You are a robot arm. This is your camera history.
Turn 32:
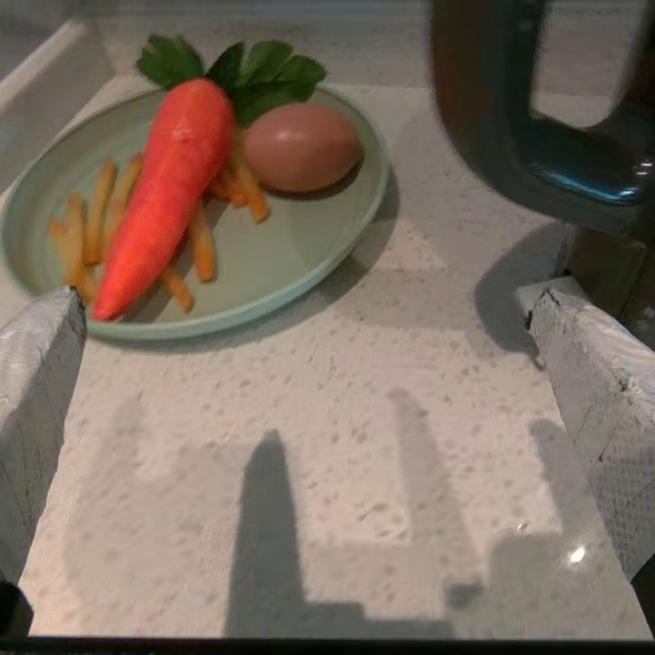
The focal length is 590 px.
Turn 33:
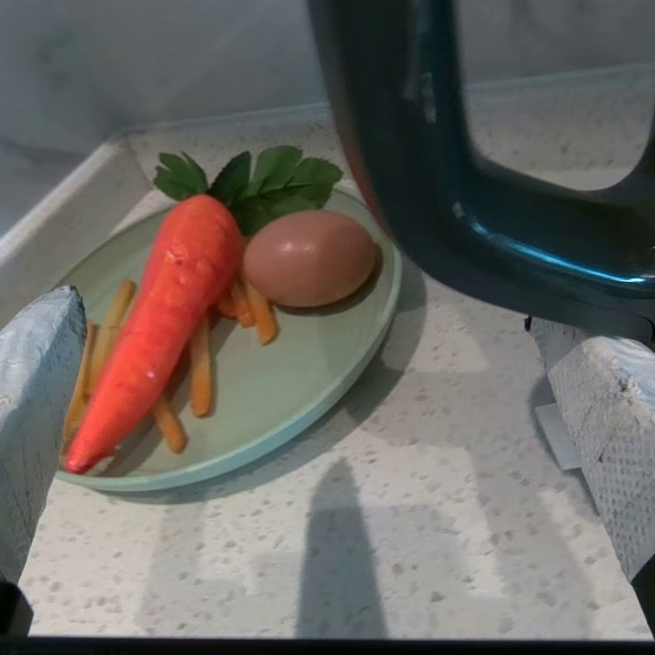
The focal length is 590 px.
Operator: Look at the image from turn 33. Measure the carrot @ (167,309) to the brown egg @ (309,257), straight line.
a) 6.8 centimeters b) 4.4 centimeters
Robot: a) 6.8 centimeters
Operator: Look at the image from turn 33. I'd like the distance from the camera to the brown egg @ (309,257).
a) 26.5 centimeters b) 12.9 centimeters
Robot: a) 26.5 centimeters
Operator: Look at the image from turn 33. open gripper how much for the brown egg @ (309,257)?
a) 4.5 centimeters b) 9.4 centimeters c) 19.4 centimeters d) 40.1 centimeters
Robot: a) 4.5 centimeters
